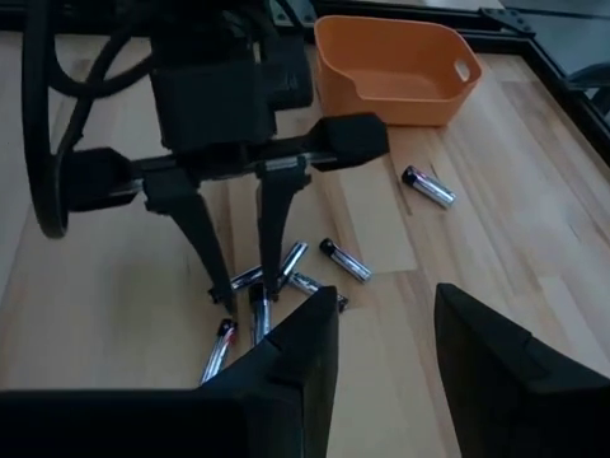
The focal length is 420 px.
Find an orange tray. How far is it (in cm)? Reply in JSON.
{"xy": [395, 62], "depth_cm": 45.7}
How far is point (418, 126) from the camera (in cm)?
41.9
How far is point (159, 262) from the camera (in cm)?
28.1
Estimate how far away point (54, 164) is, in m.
0.190
